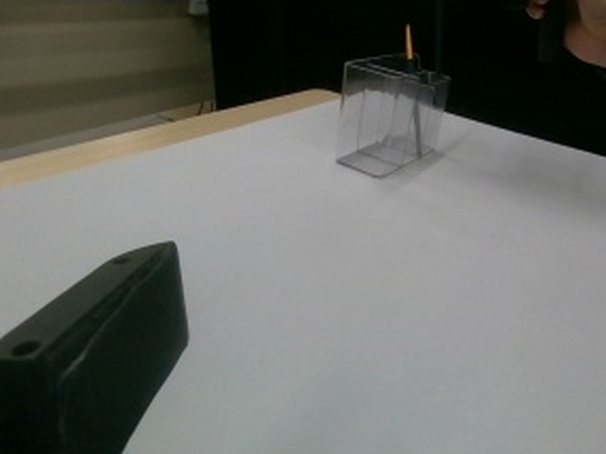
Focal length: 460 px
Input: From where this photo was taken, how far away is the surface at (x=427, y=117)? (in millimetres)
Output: ~477mm
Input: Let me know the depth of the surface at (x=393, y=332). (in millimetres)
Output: ~268mm
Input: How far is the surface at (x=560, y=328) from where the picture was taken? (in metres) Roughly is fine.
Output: ~0.28m
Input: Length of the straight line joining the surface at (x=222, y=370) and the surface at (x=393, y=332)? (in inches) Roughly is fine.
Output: ~4in
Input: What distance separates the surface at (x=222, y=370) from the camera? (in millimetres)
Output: ~240mm
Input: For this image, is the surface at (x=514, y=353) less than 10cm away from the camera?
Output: No
